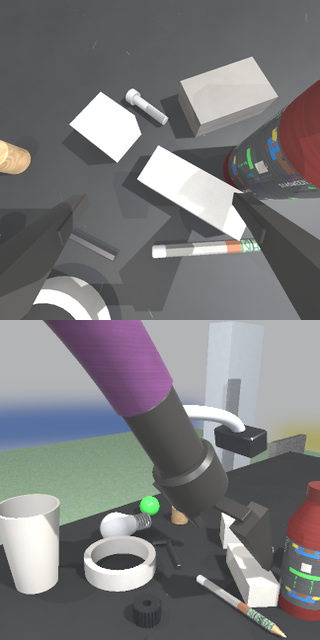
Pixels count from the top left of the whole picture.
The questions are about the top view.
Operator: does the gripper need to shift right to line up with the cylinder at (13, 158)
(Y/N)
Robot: N
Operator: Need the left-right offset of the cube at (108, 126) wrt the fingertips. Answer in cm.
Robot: Roughly 4.4cm to the left for the cube at (108, 126).
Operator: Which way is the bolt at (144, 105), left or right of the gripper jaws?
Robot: Left for the bolt at (144, 105).
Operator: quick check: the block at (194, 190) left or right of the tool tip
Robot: Right, I think.
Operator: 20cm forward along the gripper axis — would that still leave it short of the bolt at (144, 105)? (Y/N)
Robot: N
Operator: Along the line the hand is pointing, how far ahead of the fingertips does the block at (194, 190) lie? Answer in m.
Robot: Roughly 0.015m.
